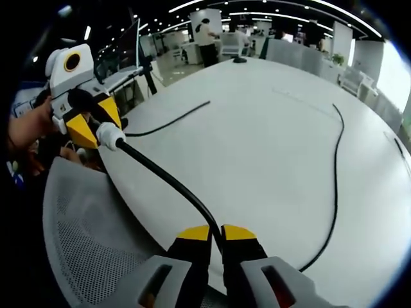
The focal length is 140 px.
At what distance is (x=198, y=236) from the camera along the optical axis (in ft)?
0.268

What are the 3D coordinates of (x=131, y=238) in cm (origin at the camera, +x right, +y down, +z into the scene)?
(-14.9, 14.7, 19.0)

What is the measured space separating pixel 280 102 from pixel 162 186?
427 mm

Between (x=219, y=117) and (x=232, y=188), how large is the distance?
209mm

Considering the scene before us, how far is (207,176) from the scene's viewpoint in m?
0.255

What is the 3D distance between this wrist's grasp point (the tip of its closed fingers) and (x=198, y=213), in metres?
0.096

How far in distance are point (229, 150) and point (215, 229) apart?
200mm

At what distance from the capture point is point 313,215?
17.6 centimetres

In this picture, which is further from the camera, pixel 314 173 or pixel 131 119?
pixel 131 119

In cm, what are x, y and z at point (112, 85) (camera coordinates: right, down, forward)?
(-39.2, -29.3, 37.2)

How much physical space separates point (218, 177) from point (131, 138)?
295 mm

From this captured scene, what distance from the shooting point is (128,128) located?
403 mm

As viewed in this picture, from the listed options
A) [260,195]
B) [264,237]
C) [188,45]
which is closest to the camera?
[264,237]

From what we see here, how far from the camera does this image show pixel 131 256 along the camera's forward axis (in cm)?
15.6

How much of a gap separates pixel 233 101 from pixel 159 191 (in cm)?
34.1

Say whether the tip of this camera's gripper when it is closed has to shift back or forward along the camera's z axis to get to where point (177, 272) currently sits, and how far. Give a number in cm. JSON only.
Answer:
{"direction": "back", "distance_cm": 8.2}

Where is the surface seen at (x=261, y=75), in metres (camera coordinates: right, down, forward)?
(0.254, -0.427, 0.559)

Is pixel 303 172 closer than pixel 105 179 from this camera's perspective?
Yes

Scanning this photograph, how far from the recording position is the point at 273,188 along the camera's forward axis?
0.222m

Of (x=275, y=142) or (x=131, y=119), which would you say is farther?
(x=131, y=119)

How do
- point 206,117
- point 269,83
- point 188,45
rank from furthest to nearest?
1. point 188,45
2. point 269,83
3. point 206,117

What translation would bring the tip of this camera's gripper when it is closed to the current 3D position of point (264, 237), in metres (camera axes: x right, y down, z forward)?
(0.079, 0.060, 0.049)

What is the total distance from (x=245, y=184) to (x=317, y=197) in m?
0.149

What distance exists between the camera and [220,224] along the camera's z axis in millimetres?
198

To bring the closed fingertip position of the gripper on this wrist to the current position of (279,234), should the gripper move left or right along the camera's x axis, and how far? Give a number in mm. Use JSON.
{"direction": "right", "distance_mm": 104}

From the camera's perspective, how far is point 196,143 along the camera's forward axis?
1.016 feet

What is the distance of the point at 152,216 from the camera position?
0.216 m
